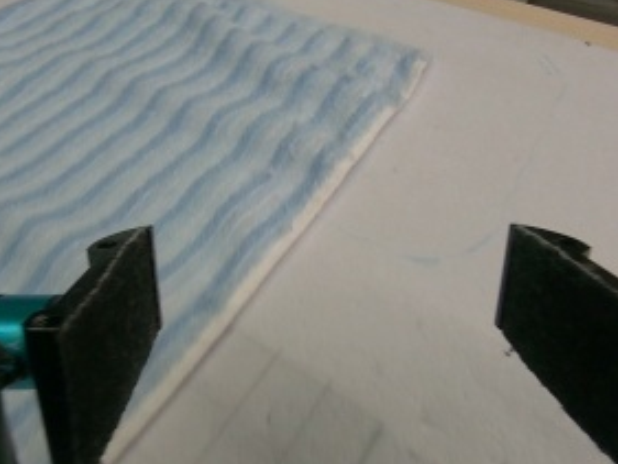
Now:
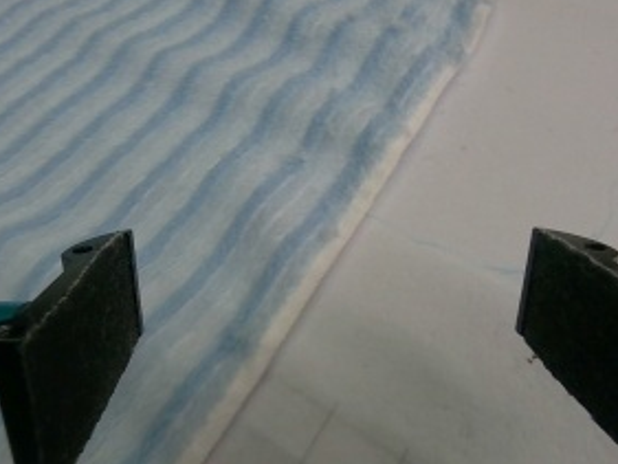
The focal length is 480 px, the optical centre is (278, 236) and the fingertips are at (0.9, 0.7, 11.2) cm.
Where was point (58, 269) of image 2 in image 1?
[83, 261]
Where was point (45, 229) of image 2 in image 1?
[63, 221]
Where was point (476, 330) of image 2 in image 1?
[391, 301]
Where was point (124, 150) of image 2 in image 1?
[129, 163]
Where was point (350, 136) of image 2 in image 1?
[307, 158]
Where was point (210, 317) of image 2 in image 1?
[189, 285]
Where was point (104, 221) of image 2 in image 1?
[111, 215]
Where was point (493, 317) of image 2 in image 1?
[406, 292]
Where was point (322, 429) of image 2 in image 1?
[269, 367]
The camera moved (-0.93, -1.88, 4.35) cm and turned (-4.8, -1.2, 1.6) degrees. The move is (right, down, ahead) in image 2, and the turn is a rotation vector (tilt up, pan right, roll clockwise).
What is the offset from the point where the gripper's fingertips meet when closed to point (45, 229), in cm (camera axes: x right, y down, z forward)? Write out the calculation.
Same point in image 1: (63, 221)
Lens distortion: small
Corrected for the turn = (63, 221) rotated by (4.8, 1.2, -1.6) degrees = (73, 187)
Disparity in y = 187 - 229 = -42 px
Pixels from centre = 187 - 236 = -49 px
Depth = (focal length * move down - pixels from centre * move ahead) / disparity = (480 * (-1.88) - (-49) * 4.35) / (-42) = (-902.4 - (-213.15)) / (-42) = -689.25 / (-42) = 16.4 cm
Right of the camera = (x - centre x) * depth / focal length = (45 - 278) * 16.4 / 480 = -8.0 cm
Down from the camera = (y - centre y) * depth / focal length = (229 - 236) * 16.4 / 480 = -0.2 cm
Offset = (right, down, depth) - fingertips = (-8.0, -0.2, 16.4) - (0.9, 0.7, 11.2) = (-8.9, -0.9, 5.2) cm
Between the fingers? no
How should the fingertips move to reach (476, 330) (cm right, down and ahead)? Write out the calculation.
Same point in image 1: (391, 301)
Lens distortion: small
Corrected for the turn = (391, 301) rotated by (4.8, 1.2, -1.6) degrees = (402, 257)
Disparity in x = 402 - 476 = -74 px
Pixels from centre = 402 - 278 = 124 px
Depth = (focal length * move right - pixels from centre * move ahead) / disparity = (480 * (-0.93) - 124 * 4.35) / (-74) = (-446.4 - 539.4) / (-74) = -985.8 / (-74) = 13.3 cm
Right of the camera = (x - centre x) * depth / focal length = (476 - 278) * 13.3 / 480 = 5.5 cm
Down from the camera = (y - centre y) * depth / focal length = (330 - 236) * 13.3 / 480 = 2.6 cm
Offset = (right, down, depth) - fingertips = (5.5, 2.6, 13.3) - (0.9, 0.7, 11.2) = (4.6, 1.9, 2.1) cm
Between the fingers? no
